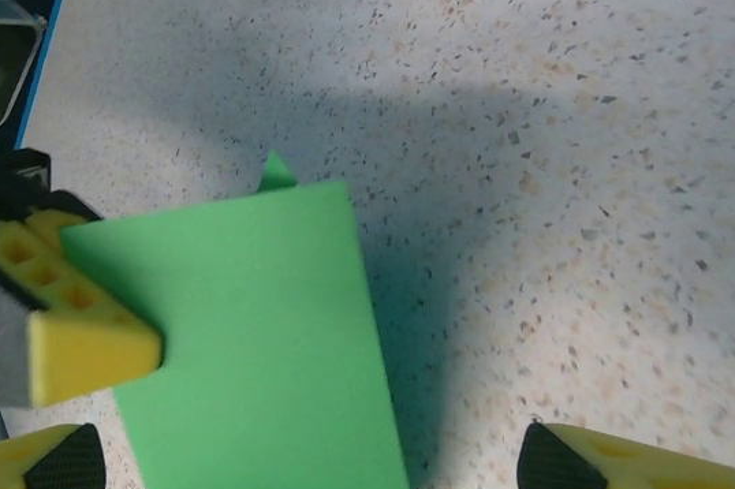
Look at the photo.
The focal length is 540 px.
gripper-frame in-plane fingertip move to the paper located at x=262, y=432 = 0.5 inches left / 2.0 inches down
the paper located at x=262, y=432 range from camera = 6.5 inches
